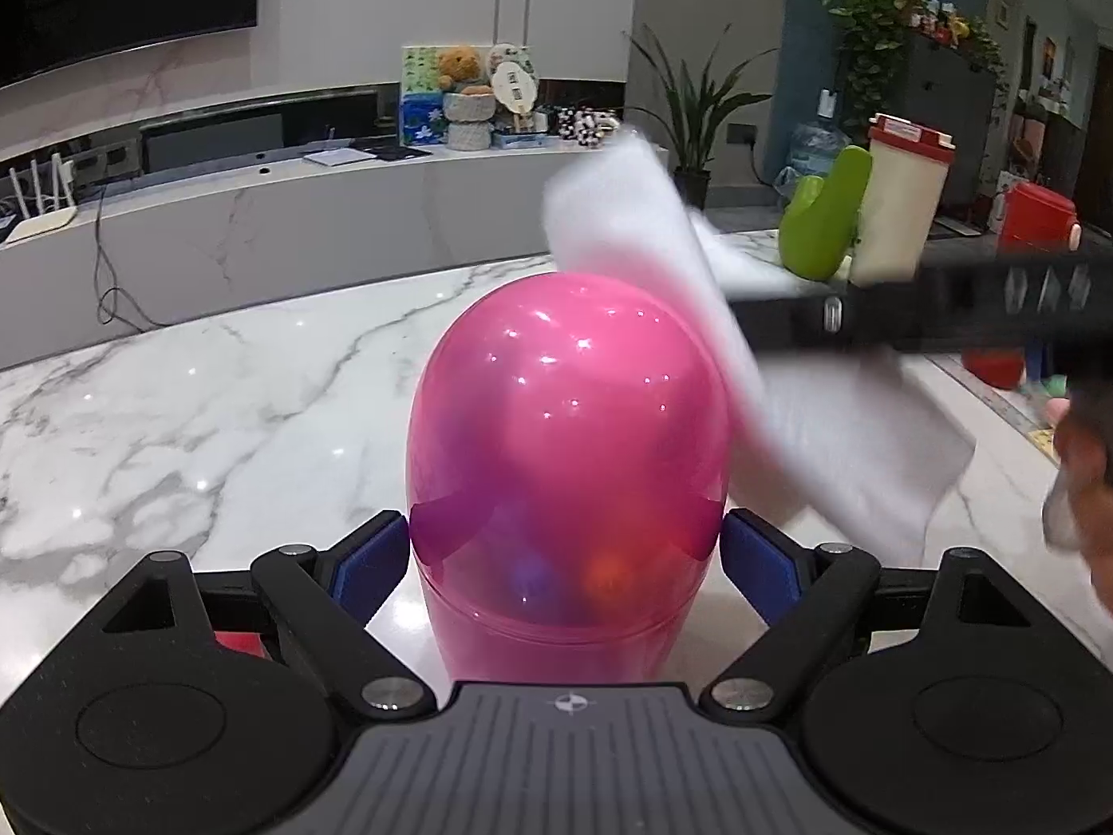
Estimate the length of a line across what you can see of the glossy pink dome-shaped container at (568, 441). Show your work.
Real span: about 6.8 cm
Edge pixels: (407, 474), (727, 482)
Span in the image = sqrt((727 - 407)^2 + (482 - 474)^2) = 320 px
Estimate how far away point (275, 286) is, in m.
1.35
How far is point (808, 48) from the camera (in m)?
2.07
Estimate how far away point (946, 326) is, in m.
0.13
